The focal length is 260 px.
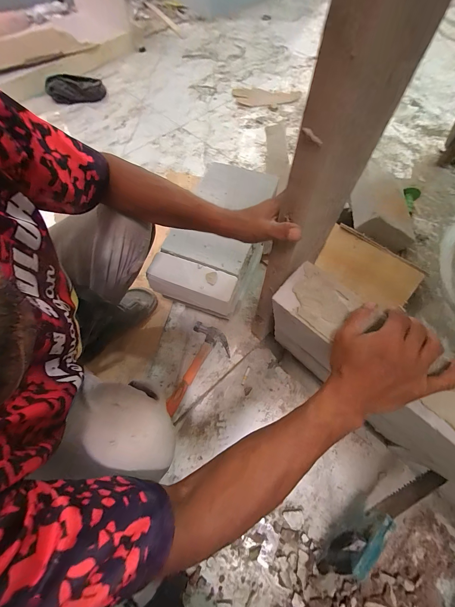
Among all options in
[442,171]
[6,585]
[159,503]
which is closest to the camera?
[6,585]

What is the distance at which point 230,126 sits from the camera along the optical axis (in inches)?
46.30

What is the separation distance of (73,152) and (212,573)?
0.76 meters

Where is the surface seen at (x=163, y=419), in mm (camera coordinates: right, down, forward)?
(-78, 141, 311)

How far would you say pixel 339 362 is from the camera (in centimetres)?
29.3

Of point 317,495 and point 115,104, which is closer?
point 317,495

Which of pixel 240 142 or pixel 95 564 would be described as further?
pixel 240 142

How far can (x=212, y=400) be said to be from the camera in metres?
0.66

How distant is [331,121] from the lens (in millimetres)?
210

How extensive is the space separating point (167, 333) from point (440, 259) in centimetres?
90.8

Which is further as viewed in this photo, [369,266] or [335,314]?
[369,266]

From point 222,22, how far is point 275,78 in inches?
28.78

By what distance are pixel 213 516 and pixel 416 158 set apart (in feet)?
4.60

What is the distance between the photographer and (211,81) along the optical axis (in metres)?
1.33

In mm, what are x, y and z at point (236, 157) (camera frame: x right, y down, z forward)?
(40, -626, 1093)

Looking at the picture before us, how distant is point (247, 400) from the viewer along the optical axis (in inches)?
25.78

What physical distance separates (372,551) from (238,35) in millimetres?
2353

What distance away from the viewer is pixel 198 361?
2.226 ft

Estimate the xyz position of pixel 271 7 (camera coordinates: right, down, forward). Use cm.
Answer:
(32.0, -216.4, 187.2)

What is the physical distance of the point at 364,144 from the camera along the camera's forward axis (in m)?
0.26

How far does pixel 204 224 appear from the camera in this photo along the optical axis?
15.29 inches

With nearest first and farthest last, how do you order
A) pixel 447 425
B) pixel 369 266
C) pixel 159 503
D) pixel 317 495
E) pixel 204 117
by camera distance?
1. pixel 159 503
2. pixel 447 425
3. pixel 317 495
4. pixel 369 266
5. pixel 204 117

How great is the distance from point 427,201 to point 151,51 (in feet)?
5.55
